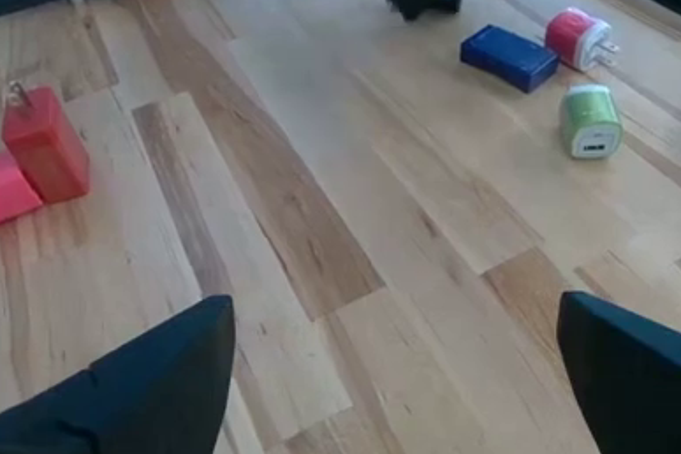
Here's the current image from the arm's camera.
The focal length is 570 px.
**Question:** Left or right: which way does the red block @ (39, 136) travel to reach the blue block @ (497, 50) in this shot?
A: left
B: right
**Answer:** B

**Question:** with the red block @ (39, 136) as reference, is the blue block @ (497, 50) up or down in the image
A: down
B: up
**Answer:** B

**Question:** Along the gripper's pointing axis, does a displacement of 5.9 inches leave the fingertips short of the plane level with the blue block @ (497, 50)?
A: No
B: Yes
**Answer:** B

